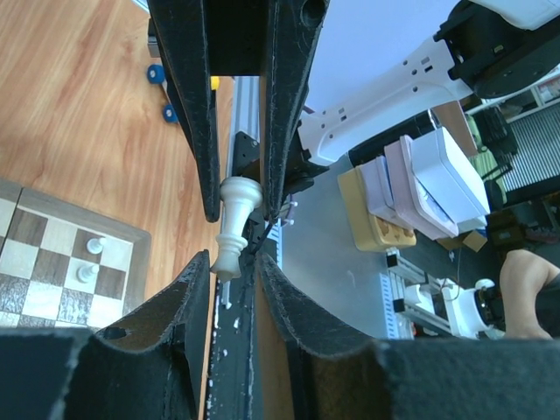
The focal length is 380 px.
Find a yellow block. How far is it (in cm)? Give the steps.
Pixel: (380, 235)
Endpoints: (339, 185), (391, 247)
Apparent span = √((391 - 339)² + (247 - 185)²) = 81 px
Real span ≈ 17.6 cm
Depth = focal length × real span / apparent span = 380 × 17.6 / 81 = 82.6 cm
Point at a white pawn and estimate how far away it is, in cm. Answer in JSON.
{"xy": [88, 270], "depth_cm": 37.1}
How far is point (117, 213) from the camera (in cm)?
44.7
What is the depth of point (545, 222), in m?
4.606
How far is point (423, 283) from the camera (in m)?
0.974
